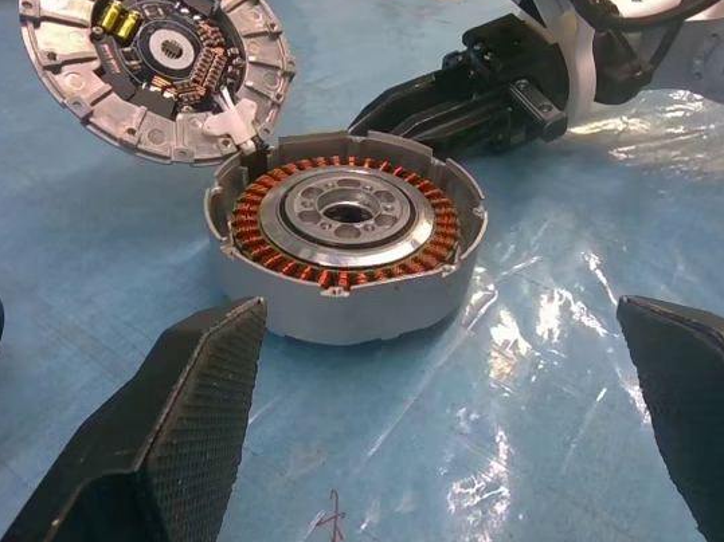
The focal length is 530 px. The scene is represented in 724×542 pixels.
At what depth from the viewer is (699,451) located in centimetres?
7.4

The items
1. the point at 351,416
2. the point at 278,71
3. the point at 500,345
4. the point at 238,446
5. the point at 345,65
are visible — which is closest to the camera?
the point at 238,446

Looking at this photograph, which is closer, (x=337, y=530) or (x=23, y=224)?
(x=337, y=530)

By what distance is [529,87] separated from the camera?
243mm

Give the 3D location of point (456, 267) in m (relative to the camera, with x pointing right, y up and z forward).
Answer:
(0.028, 0.001, 0.156)

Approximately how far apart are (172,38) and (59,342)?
115 mm

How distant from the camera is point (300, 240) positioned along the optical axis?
16.6cm

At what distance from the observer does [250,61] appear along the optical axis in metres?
0.21

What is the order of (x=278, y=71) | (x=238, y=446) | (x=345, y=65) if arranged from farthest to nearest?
(x=345, y=65) → (x=278, y=71) → (x=238, y=446)

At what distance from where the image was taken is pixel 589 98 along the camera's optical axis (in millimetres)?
253

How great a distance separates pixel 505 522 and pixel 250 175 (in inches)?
5.55

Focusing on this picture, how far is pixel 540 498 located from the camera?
0.441ft

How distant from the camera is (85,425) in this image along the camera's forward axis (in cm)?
6.5

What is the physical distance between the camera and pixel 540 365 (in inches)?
6.58

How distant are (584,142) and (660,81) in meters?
0.05

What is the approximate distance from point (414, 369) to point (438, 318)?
0.02m

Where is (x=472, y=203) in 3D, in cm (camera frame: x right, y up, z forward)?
(3.9, 2.4, 18.3)

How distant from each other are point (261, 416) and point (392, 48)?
316 mm

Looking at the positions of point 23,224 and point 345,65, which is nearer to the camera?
point 23,224

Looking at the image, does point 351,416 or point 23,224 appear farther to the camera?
point 23,224

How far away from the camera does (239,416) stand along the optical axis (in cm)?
9.0

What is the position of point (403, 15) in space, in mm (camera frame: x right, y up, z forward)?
(36, 220, 450)

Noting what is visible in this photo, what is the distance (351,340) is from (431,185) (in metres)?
0.07
